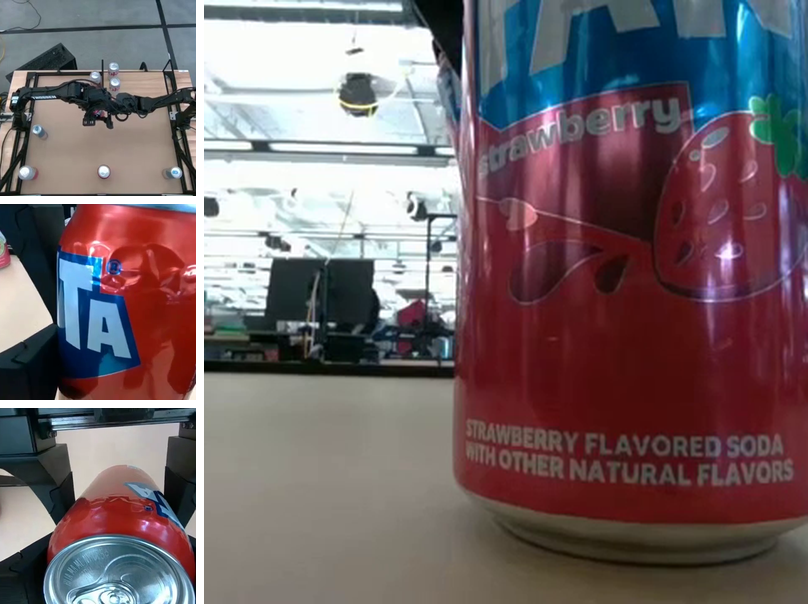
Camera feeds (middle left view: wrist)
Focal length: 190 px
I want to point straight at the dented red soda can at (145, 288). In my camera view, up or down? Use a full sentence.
For pointing at the dented red soda can at (145, 288), the required shift in the wrist image is up.
